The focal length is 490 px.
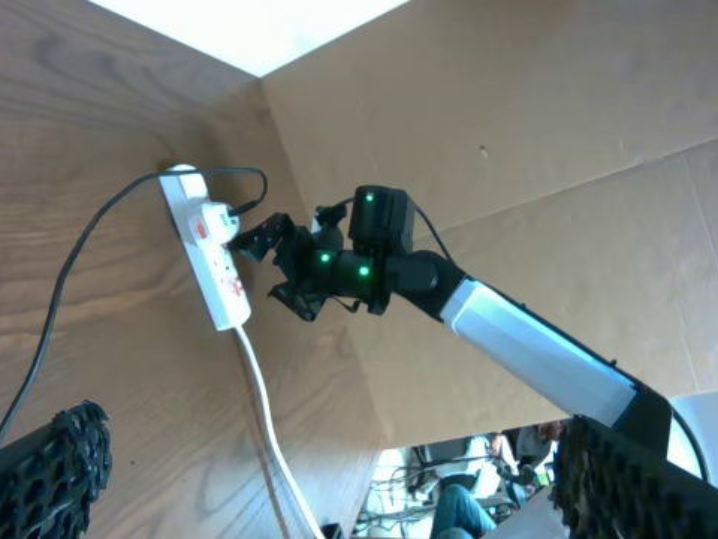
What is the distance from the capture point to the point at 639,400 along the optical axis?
411 millimetres

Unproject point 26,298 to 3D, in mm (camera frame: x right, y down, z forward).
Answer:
(-262, 23, 367)

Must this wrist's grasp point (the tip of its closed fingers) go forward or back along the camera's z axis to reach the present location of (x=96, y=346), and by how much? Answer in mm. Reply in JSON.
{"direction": "forward", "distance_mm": 322}

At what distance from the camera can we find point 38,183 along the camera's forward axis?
1.338ft

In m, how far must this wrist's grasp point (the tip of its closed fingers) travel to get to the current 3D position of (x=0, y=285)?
0.368

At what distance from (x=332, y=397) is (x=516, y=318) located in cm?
47.5

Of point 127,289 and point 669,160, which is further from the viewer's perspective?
point 669,160

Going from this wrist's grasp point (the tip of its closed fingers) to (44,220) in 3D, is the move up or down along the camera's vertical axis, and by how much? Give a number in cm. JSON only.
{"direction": "up", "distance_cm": 7.6}

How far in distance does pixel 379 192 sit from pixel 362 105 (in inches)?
17.65

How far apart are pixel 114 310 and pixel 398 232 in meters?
0.300

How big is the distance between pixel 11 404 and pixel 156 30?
54.7 cm

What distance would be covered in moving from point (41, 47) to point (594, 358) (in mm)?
600

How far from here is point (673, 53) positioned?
78.2 cm

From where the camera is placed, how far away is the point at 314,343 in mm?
860

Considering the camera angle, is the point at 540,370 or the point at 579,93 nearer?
the point at 540,370

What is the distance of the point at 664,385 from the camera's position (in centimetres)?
85.7

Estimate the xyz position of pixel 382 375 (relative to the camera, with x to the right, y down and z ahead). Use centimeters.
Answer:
(4.8, 22.4, 103.6)

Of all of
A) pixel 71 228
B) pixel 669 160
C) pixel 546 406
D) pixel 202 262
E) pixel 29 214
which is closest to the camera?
pixel 29 214

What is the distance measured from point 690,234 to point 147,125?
84.2 cm

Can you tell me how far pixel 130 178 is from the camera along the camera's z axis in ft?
1.720

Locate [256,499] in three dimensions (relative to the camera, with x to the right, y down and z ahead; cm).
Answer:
(-12.2, 27.2, 56.8)

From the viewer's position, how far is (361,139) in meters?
0.942

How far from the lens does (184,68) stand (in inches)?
27.94

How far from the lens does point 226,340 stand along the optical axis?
1.993 ft

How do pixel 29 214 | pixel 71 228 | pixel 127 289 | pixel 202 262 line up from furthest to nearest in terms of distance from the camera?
pixel 202 262 → pixel 127 289 → pixel 71 228 → pixel 29 214

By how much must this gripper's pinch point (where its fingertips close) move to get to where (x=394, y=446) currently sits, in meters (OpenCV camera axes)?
(0.080, 0.350, 0.960)

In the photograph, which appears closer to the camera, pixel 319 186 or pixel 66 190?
pixel 66 190
